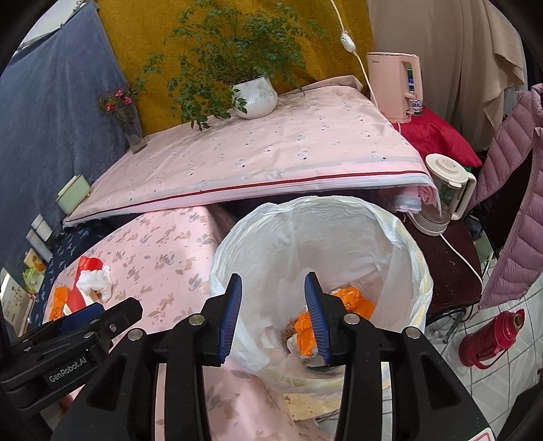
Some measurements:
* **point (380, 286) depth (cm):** 27.9
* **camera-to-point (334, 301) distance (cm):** 9.3
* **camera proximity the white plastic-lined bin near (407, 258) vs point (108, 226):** white plastic-lined bin near (407, 258)
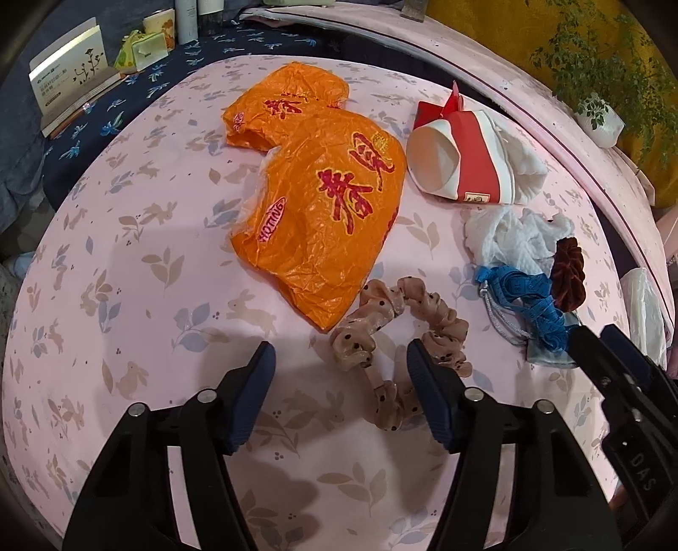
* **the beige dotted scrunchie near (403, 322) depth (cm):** 13.7
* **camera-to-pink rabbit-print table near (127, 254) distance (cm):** 13.1
